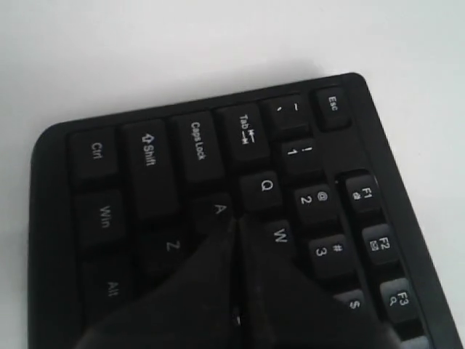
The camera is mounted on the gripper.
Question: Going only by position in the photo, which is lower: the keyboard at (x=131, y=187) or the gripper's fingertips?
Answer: The gripper's fingertips.

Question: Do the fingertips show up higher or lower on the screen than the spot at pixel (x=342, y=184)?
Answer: Lower.

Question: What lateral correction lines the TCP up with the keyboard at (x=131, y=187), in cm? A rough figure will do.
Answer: Left by 4cm.

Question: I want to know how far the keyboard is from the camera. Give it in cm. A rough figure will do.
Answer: 13cm.

